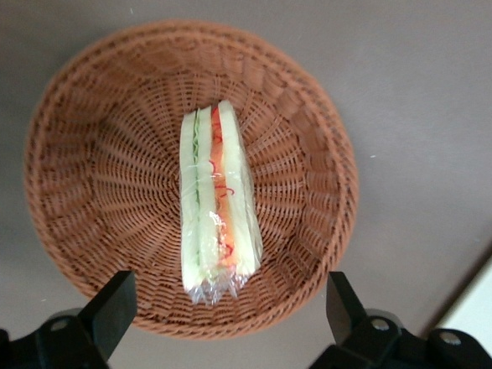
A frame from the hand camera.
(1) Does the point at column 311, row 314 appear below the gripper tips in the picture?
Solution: Yes.
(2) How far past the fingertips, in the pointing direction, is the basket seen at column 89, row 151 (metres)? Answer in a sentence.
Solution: The gripper's remaining advance to be level with the basket seen at column 89, row 151 is 0.168 m.
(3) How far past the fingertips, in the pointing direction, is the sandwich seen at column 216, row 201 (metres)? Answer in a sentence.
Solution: The gripper's remaining advance to be level with the sandwich seen at column 216, row 201 is 0.080 m.
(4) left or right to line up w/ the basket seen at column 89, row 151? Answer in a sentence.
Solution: In this image, the basket seen at column 89, row 151 sits on the gripper's left.
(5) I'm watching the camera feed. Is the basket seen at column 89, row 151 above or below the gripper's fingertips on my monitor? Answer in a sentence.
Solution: In the 2D image, the basket seen at column 89, row 151 is above the gripper's fingertips.
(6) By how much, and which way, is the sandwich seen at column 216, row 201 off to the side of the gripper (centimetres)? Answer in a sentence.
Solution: With respect to the gripper tips, the lateral displacement of the sandwich seen at column 216, row 201 is 1.8 cm left.
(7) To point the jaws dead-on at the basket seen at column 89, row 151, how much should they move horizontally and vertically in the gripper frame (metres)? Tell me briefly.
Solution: The gripper should go 0.154 m left and 0.046 m up.
